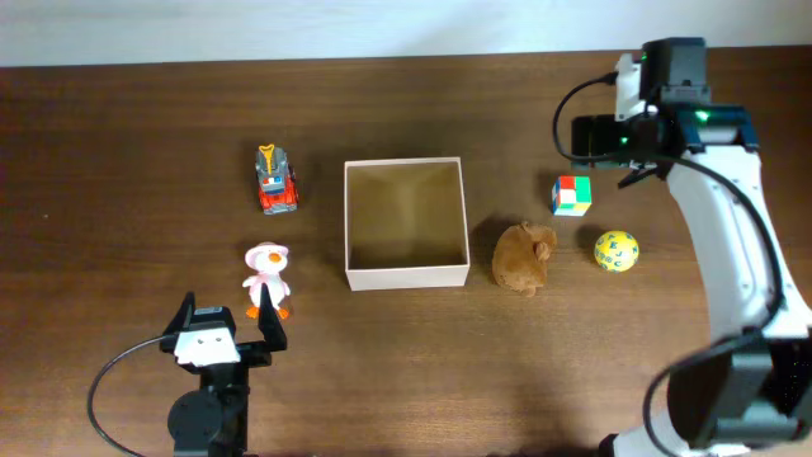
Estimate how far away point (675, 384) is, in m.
0.507
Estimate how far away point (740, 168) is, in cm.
50.6
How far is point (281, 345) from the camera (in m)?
0.750
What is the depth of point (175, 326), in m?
0.717
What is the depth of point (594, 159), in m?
0.719
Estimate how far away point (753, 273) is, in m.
0.456
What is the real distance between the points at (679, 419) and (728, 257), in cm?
14.8
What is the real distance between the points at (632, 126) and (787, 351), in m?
0.301
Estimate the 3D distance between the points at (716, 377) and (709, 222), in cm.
13.2
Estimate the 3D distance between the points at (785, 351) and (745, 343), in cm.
6.6
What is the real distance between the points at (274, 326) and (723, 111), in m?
0.537
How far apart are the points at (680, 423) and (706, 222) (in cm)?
17.4
